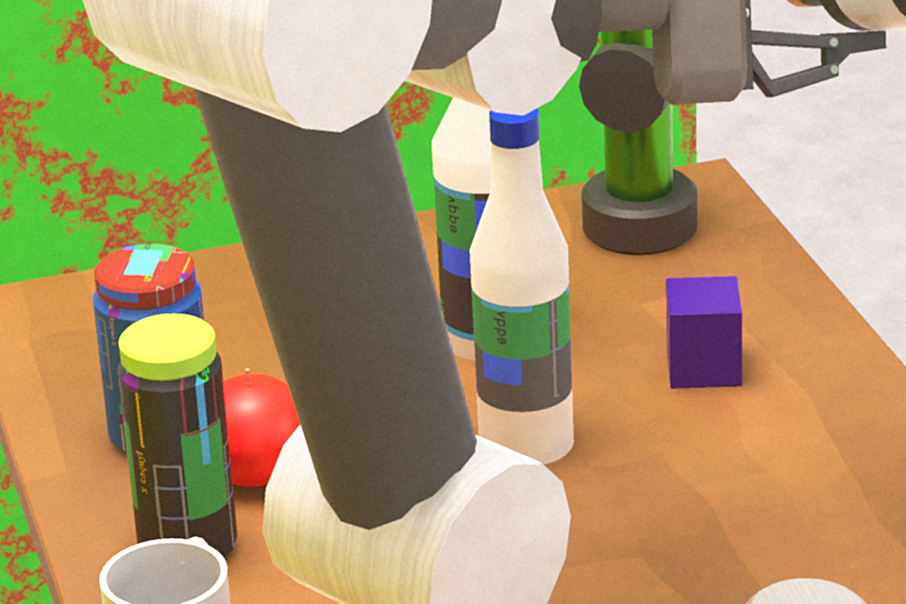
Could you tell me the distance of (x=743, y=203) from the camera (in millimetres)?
2249

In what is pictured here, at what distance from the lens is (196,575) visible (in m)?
1.735

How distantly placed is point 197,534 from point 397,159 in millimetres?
499

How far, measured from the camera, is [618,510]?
1902 millimetres

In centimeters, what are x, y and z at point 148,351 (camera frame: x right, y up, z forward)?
(-17.5, -2.9, 179.8)

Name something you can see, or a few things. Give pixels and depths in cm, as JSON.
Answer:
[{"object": "block", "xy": [704, 332], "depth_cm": 200.4}, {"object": "jar", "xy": [176, 432], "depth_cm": 181.0}]

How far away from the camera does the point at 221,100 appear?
53.14 inches

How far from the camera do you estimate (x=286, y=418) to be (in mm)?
1912

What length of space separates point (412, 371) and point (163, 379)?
377 mm

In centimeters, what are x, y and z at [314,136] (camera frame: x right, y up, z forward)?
(-6.0, 7.2, 135.5)

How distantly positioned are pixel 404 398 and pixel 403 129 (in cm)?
89.5

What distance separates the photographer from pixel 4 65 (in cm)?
221.5

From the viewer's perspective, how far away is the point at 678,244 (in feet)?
7.180

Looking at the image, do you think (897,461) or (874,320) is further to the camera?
(874,320)

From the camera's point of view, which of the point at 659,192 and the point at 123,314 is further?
the point at 659,192

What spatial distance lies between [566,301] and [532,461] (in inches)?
15.88

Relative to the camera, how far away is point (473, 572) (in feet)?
4.933

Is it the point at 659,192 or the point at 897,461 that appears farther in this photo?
the point at 659,192
